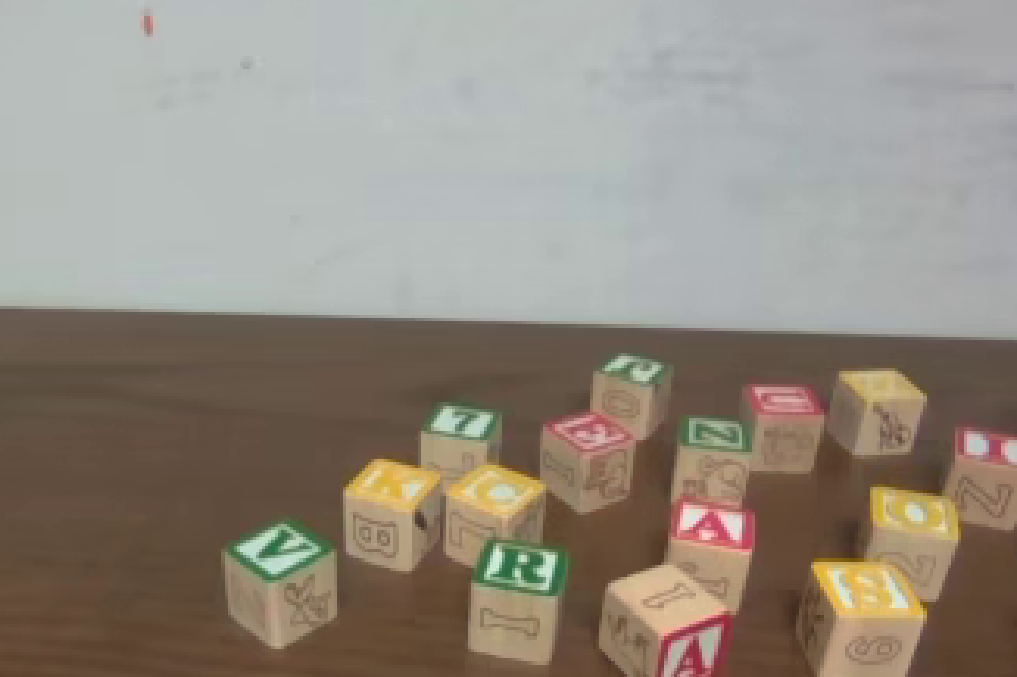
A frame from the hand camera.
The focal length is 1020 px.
the block near (279, 560) how wide
In cm, please.
Approx. 4.3 cm.
How much distance separates the camera from the cube near (666, 622) (cm)?
Approx. 32.9 cm.
